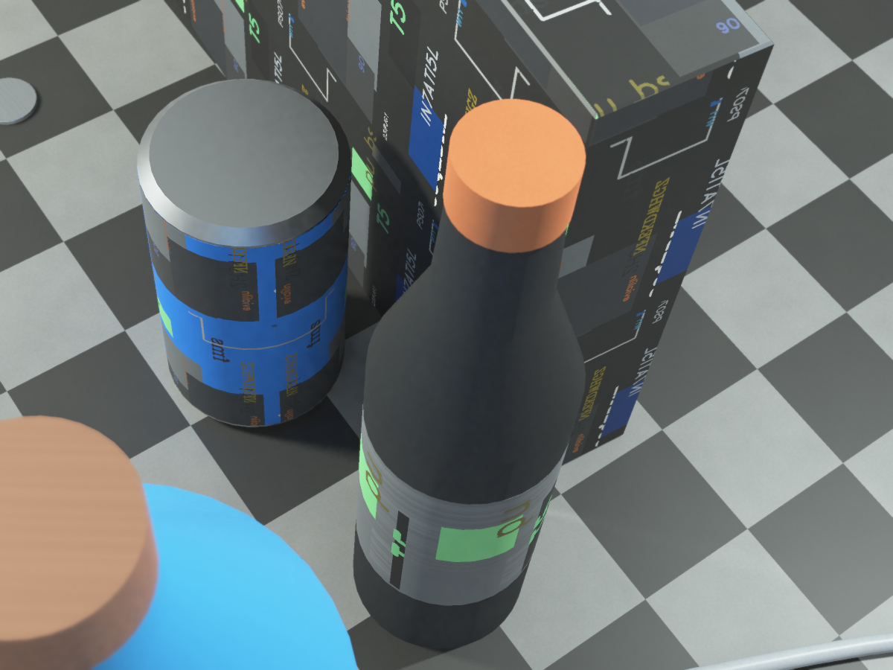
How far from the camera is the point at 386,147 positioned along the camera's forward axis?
1.597 ft

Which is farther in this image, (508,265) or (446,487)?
(446,487)

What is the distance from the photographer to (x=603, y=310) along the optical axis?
44.7 cm

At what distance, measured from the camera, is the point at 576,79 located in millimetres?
358

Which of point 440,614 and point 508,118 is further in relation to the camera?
point 440,614

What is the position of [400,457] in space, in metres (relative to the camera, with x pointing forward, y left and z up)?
(0.395, 0.012, -0.033)

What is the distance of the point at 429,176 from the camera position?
1.520 ft

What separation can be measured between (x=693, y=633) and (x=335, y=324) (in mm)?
164

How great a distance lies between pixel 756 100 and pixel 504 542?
293 mm

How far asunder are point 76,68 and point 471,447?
326mm

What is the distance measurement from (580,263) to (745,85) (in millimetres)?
68

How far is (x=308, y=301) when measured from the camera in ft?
1.563

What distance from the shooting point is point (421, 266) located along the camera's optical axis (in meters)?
0.504

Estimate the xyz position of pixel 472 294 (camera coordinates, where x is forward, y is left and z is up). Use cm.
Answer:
(34.3, -0.6, 0.9)

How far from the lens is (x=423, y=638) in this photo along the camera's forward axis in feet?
1.617

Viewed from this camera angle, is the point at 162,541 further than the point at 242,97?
No

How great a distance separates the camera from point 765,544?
530mm
